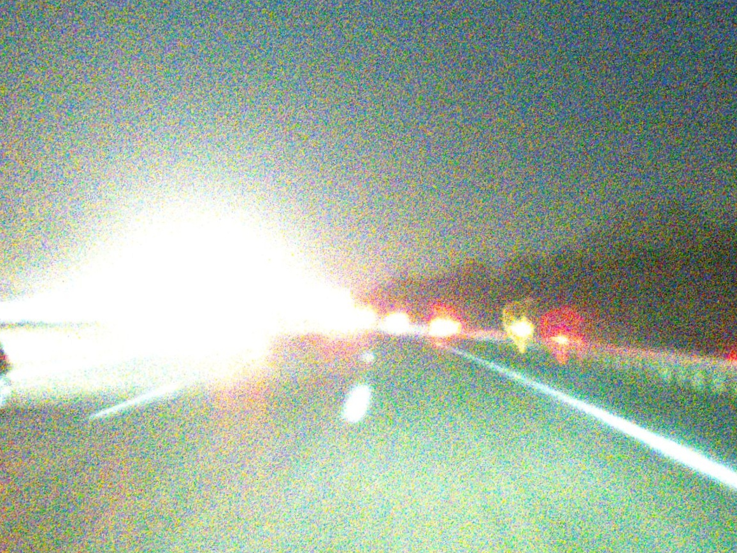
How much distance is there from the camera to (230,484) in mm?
9160

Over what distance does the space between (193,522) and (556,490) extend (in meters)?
3.29

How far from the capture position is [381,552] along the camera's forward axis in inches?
262

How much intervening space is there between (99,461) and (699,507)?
5.92 m

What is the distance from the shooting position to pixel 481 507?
8.13m

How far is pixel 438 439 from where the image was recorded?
12396 millimetres

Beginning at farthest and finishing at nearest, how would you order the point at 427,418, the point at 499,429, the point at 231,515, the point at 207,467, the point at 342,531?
the point at 427,418, the point at 499,429, the point at 207,467, the point at 231,515, the point at 342,531

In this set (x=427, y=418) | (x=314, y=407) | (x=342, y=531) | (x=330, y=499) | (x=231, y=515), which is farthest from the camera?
(x=314, y=407)

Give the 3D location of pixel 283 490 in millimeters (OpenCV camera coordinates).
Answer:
(-729, 1752, 8867)

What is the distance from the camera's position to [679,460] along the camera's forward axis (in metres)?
10.4

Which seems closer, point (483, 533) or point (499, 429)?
point (483, 533)

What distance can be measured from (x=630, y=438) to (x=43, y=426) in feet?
24.8

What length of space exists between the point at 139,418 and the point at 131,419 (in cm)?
27

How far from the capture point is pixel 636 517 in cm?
764

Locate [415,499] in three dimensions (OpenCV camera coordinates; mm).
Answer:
(387, 1763, 8494)

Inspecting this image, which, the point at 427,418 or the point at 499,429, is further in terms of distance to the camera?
the point at 427,418

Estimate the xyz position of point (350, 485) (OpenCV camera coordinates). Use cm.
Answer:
(-16, 178, 916)

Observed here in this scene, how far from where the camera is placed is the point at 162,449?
457 inches

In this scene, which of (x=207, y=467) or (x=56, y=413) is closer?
(x=207, y=467)

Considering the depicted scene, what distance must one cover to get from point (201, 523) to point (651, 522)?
333 cm

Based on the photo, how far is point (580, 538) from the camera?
6.92 m

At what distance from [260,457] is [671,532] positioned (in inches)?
195

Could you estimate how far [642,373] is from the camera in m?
25.8
